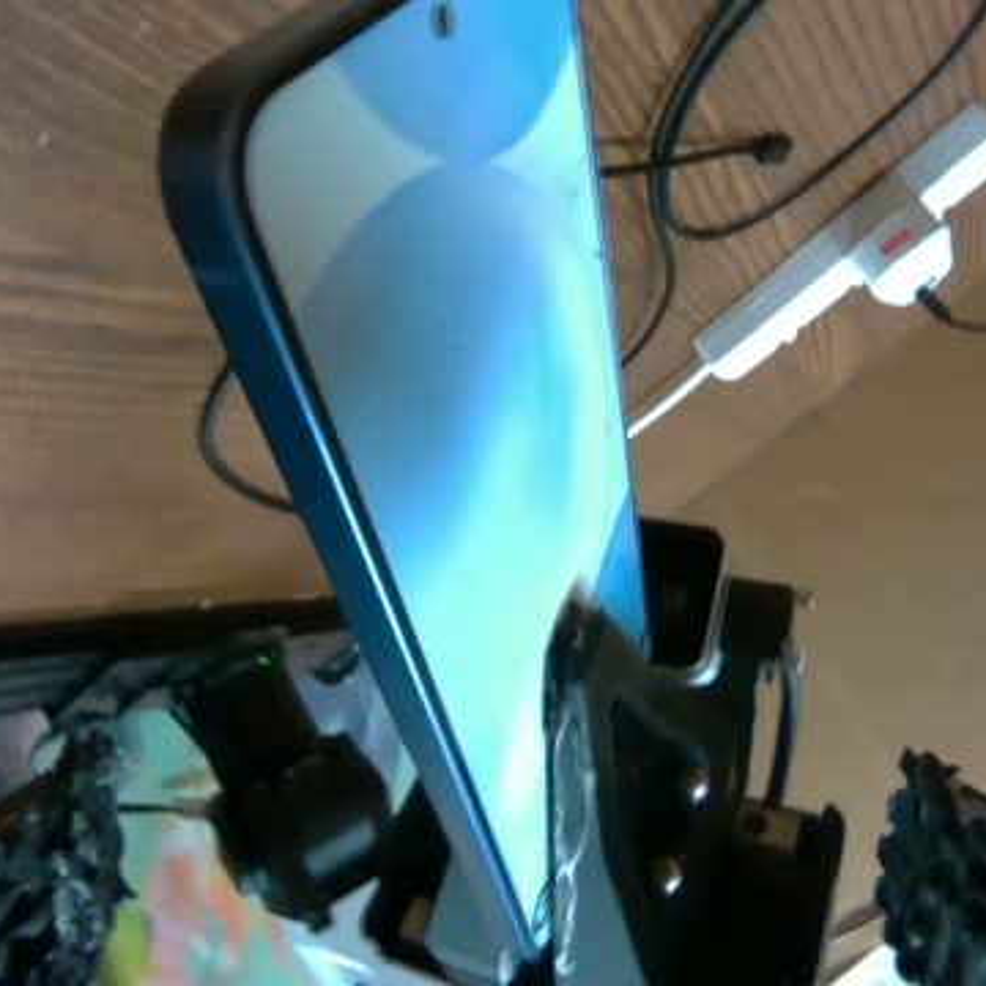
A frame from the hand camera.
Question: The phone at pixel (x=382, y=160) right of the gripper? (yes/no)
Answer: No.

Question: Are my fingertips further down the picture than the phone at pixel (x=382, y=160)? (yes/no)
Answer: Yes.

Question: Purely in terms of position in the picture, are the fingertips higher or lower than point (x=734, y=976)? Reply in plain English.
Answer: In the picture, the fingertips appear higher than point (x=734, y=976).

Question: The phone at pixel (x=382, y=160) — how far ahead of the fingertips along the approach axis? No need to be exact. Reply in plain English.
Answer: The forward offset of the phone at pixel (x=382, y=160) from the gripper's fingertips along the gripper's pointing direction is 0.02 metres.

